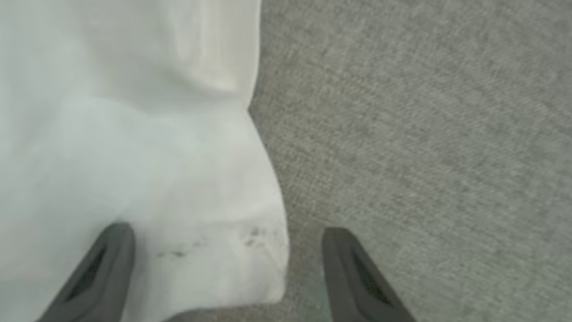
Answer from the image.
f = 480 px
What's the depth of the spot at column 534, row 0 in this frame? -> About 13.1 cm
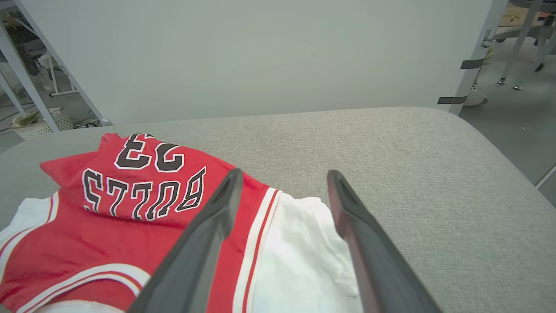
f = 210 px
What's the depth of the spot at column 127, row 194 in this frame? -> About 27.0 cm
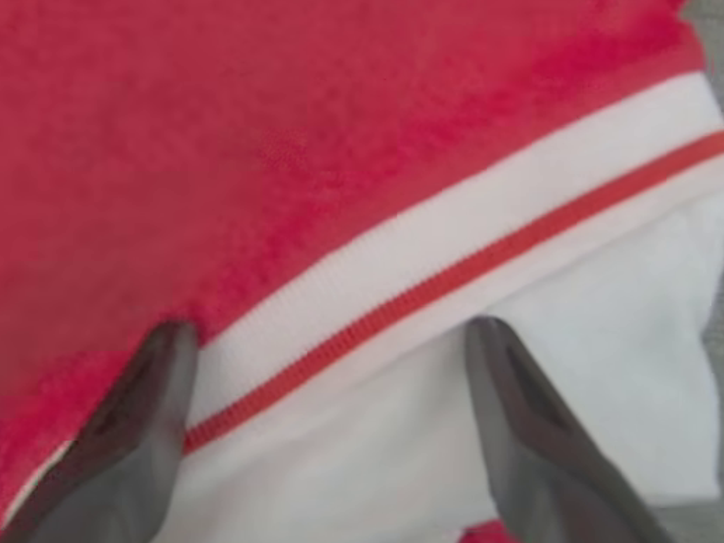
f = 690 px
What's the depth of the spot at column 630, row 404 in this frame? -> About 10.6 cm
